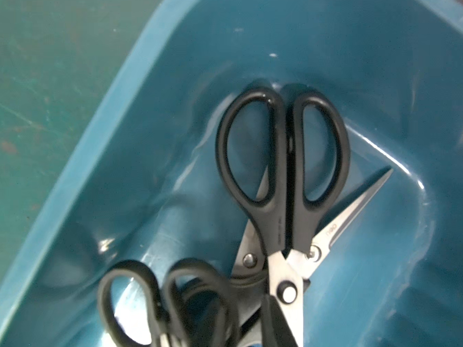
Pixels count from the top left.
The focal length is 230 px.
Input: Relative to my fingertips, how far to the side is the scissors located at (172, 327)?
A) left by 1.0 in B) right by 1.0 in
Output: A
